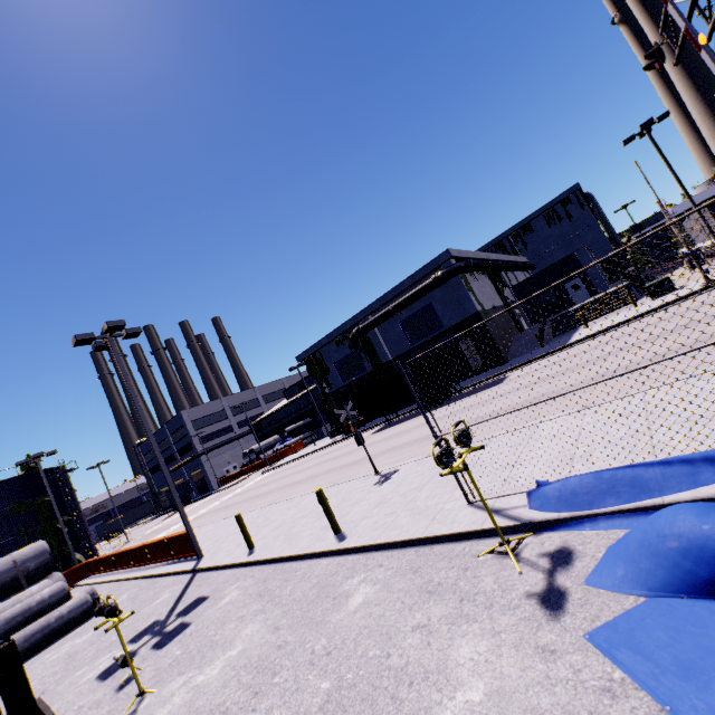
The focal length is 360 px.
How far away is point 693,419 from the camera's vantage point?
597cm

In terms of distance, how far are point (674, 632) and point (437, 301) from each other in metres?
30.6

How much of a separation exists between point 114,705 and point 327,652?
15.4 ft

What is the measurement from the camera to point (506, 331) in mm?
34781

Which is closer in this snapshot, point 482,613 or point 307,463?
point 482,613

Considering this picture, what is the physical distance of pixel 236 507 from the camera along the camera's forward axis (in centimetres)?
2575

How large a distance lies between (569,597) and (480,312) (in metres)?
28.3

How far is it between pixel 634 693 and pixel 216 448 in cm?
6859

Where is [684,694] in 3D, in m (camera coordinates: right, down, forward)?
(2.28, 2.35, 2.50)

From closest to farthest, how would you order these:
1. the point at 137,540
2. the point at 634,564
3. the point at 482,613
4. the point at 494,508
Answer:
the point at 634,564
the point at 482,613
the point at 494,508
the point at 137,540

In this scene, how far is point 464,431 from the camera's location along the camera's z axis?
570 centimetres

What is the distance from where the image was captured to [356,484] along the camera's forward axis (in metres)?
13.3

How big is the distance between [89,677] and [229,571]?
360 centimetres

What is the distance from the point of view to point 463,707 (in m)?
3.26

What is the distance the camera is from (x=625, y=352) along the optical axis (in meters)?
14.2

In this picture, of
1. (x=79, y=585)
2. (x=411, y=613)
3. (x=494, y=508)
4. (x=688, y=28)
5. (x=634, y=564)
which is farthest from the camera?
(x=79, y=585)

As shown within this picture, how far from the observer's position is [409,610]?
496 cm

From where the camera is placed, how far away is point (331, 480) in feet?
59.0

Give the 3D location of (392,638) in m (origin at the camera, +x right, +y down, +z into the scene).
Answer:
(0.45, 3.60, 4.59)

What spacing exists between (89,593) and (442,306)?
29.3 m

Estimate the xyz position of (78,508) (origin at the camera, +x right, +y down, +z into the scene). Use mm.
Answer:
(-35817, 19452, 45938)

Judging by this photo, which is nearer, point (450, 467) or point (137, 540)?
point (450, 467)

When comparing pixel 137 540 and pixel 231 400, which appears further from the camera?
pixel 231 400
